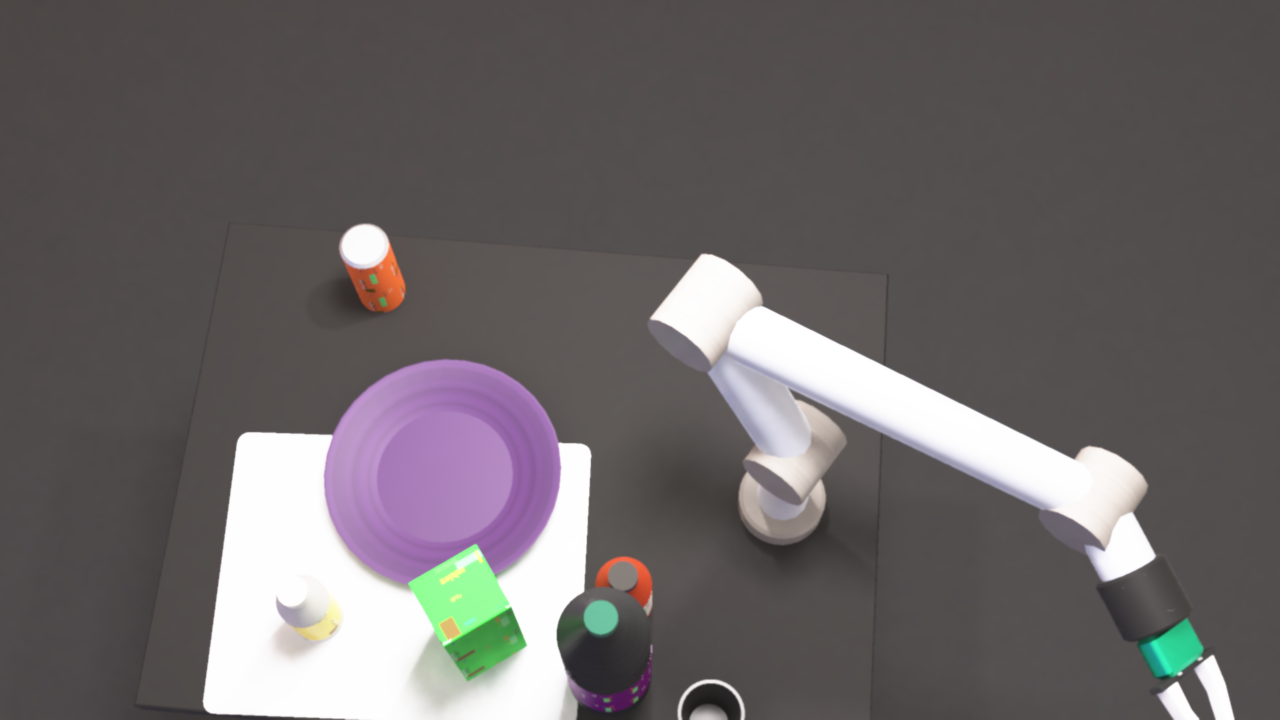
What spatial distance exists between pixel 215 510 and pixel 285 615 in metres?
0.206

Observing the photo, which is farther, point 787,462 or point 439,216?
point 439,216

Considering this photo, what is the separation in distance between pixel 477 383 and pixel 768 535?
366mm

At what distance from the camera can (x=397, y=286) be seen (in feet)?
5.898

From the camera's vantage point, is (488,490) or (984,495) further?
(984,495)

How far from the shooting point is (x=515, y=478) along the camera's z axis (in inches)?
69.30

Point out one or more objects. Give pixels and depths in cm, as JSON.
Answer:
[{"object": "plate", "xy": [442, 469], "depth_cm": 176.6}, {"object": "can", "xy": [372, 267], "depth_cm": 171.5}]

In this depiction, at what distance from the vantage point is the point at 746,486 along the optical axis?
172.4 cm

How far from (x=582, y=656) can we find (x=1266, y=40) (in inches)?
80.75

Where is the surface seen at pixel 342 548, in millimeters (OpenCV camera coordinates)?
(-324, 205, 1740)

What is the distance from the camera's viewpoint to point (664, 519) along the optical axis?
1.748m

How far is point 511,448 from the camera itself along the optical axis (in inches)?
69.76

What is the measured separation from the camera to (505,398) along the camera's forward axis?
1.782 metres

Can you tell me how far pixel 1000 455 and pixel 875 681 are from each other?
111.5 centimetres

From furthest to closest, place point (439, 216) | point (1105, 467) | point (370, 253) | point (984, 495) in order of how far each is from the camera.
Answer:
point (439, 216)
point (984, 495)
point (370, 253)
point (1105, 467)

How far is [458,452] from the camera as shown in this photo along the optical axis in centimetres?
177.2

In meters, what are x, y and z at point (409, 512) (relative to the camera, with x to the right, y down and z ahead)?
(-0.252, 0.167, 1.749)

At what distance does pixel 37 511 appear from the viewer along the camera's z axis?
259.9 cm
